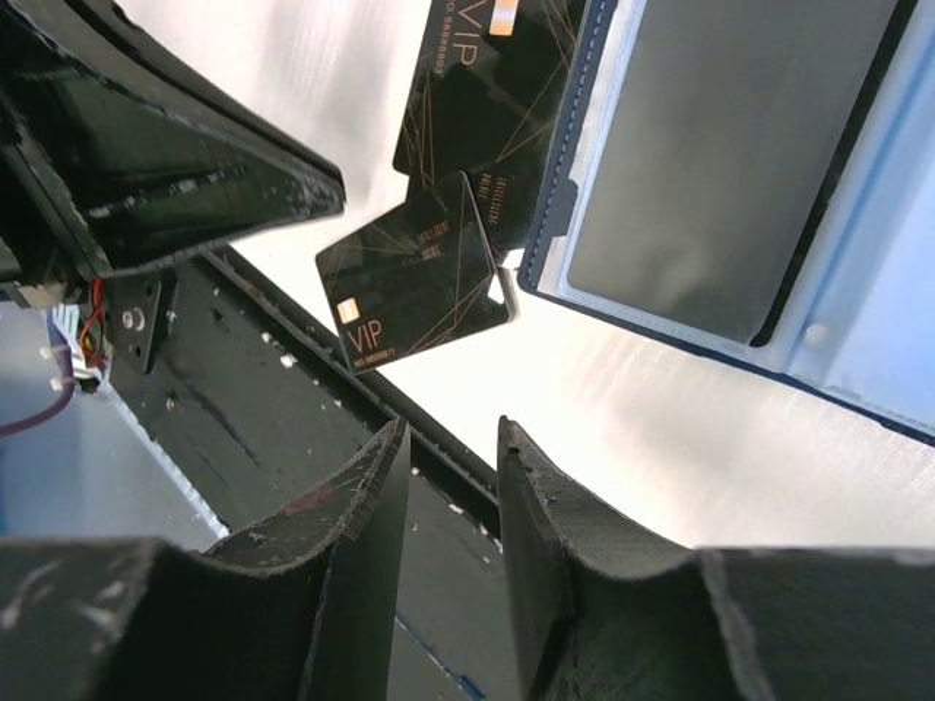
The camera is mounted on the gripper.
For the black card seen at <414, 285>, is its width over 11 cm?
No.

